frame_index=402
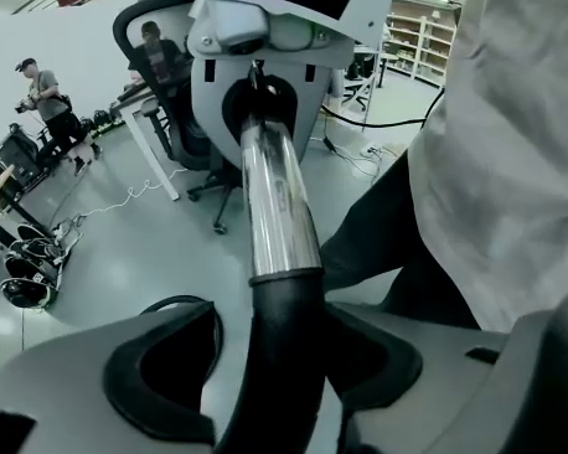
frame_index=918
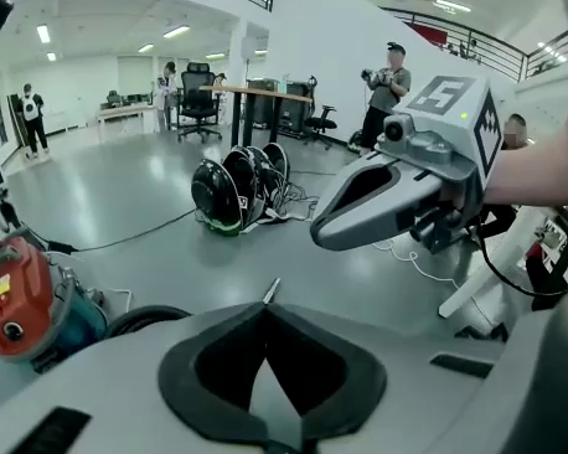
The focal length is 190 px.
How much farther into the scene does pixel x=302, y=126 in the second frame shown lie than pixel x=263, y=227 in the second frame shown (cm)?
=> 218 cm.
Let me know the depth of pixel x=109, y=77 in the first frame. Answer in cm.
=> 195 cm.
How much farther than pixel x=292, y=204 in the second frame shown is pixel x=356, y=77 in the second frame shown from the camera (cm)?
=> 149 cm.
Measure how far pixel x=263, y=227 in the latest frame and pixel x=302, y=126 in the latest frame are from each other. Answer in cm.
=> 295 cm.
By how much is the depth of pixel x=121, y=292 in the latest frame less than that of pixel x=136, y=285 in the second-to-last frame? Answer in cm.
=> 27 cm.
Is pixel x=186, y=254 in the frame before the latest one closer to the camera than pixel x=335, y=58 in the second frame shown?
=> Yes.
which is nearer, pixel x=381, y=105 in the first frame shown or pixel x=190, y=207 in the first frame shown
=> Pixel x=190, y=207 in the first frame shown.
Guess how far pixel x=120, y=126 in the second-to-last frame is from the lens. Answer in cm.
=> 236 cm.
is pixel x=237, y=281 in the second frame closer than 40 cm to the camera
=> No.
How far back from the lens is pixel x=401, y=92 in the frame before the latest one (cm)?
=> 299 cm.
